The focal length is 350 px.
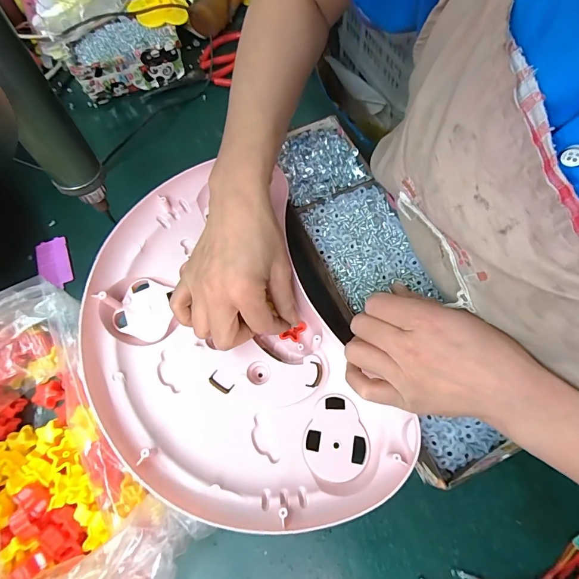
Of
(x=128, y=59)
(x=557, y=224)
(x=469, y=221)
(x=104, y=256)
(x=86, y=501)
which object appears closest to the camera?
(x=557, y=224)

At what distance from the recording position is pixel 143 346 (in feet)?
1.069

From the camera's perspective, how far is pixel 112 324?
33.9 cm

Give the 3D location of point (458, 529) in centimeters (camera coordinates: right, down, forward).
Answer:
(14.4, 20.4, 30.2)

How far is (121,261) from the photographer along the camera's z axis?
34.6 centimetres

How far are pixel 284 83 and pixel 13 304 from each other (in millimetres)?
312

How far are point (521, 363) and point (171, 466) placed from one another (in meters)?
0.269

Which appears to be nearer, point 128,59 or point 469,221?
point 469,221

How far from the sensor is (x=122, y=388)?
1.000 ft

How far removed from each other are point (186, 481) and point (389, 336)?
19.1 cm

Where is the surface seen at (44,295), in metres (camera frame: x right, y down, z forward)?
(-0.231, 0.006, 0.335)

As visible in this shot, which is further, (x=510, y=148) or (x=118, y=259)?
(x=118, y=259)

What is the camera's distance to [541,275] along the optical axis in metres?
0.189

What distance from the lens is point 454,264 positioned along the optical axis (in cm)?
27.1

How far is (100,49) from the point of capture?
471mm

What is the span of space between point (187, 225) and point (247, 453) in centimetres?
23.2

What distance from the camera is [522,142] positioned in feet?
0.559

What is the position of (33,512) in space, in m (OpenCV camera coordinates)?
(-0.201, 0.175, 0.278)

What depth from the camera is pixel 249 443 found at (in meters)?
0.298

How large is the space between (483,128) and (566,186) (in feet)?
0.167

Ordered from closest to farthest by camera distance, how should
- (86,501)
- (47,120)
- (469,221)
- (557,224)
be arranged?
(557,224), (469,221), (47,120), (86,501)

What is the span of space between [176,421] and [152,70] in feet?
1.530

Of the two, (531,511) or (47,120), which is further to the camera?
(531,511)
